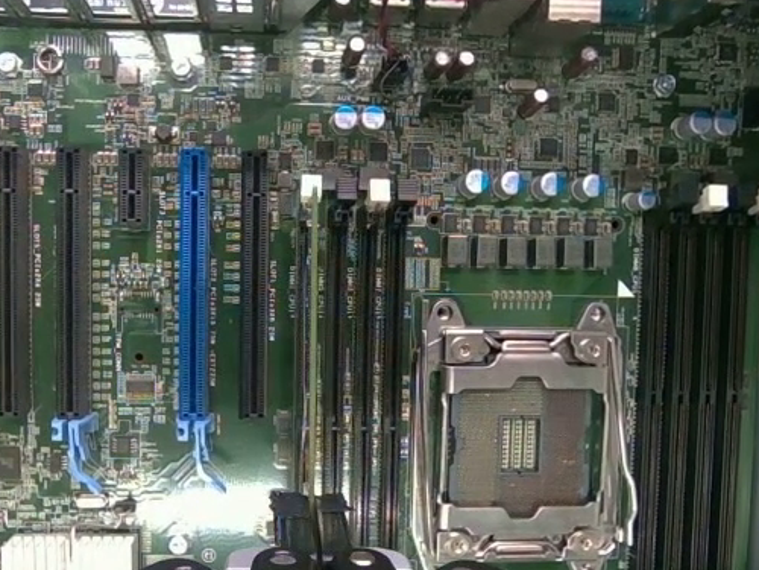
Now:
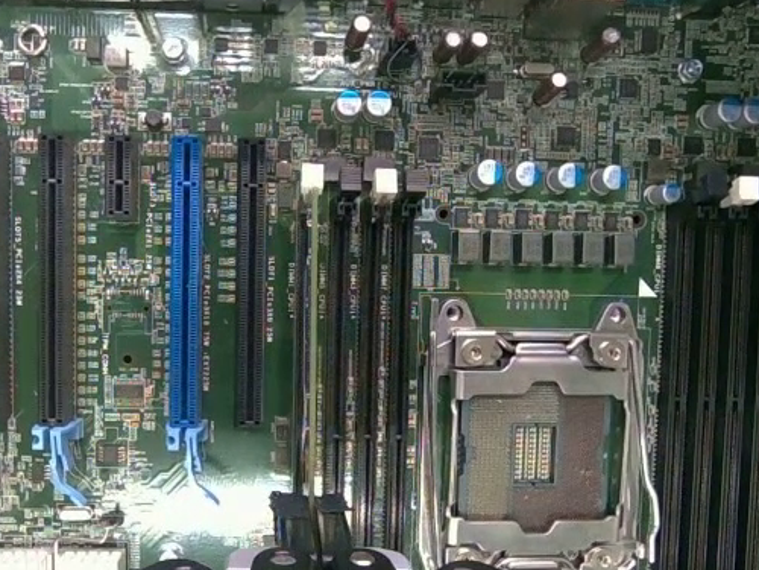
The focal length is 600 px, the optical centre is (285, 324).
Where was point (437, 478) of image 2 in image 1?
[429, 467]
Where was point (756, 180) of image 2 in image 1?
[724, 188]
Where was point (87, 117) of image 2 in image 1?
[101, 131]
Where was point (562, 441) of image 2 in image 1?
[546, 432]
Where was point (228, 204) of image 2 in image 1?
[233, 212]
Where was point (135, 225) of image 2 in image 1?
[146, 232]
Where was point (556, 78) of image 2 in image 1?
[538, 93]
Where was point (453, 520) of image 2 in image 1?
[444, 507]
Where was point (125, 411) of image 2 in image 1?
[137, 405]
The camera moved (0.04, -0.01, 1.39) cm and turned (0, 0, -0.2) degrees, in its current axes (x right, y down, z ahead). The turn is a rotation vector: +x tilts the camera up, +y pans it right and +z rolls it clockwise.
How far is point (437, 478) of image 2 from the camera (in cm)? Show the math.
Match in image 1: (429, 467)
Lens distortion: small
Without the rotation = (429, 467) rotated by (0, 0, 0.2) degrees = (428, 468)
Disparity in y = 468 - 478 = -10 px
Pixels from centre = 468 - 324 = 144 px
Depth = (focal length * move down - pixels from centre * move ahead) / disparity = (600 * (-0.01) - 144 * 1.39) / (-10) = (-6 - 200.16) / (-10) = -206.16 / (-10) = 20.6 cm
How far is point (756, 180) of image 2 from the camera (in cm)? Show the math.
Match in image 1: (724, 188)
Lens distortion: small
Without the rotation = (724, 188) rotated by (0, 0, 0.2) degrees = (724, 190)
Disparity in x = 724 - 756 = -32 px
Pixels from centre = 724 - 285 = 439 px
Depth = (focal length * move right - pixels from centre * move ahead) / disparity = (600 * 0.04 - 439 * 1.39) / (-32) = (24 - 610.21) / (-32) = -586.21 / (-32) = 18.3 cm
